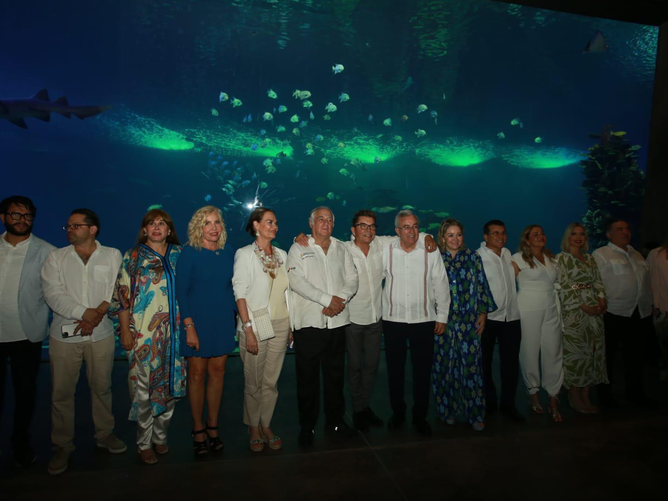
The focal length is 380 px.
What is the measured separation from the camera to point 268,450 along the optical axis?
266 centimetres

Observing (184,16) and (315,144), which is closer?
(184,16)

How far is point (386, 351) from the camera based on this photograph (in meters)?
3.04

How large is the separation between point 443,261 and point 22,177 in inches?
703

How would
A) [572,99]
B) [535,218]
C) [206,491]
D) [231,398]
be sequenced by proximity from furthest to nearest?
1. [535,218]
2. [572,99]
3. [231,398]
4. [206,491]

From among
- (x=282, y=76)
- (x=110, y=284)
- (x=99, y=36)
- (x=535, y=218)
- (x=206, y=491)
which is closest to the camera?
(x=206, y=491)

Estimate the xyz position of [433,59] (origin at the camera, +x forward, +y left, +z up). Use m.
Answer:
(12.51, -3.24, 6.26)

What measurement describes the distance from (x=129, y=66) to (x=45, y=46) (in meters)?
1.91

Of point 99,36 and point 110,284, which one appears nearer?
point 110,284

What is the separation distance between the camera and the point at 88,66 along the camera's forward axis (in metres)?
9.99

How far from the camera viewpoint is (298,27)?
1083cm

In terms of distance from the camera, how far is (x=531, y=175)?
20.5 meters

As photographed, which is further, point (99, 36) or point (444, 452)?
point (99, 36)

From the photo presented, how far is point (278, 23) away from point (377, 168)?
17.7ft

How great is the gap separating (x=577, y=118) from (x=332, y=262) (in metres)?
15.5

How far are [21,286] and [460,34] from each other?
13.3 meters

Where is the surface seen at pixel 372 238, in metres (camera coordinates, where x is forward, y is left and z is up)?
(3.06, -0.30, 0.10)

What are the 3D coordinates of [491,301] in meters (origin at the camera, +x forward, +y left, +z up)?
(3.01, -1.22, -0.40)

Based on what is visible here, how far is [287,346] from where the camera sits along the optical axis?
278 cm

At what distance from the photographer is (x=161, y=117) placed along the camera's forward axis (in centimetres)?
1120

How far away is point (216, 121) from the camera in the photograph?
13.1 metres

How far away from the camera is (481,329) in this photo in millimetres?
3044

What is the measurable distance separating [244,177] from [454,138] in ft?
29.0
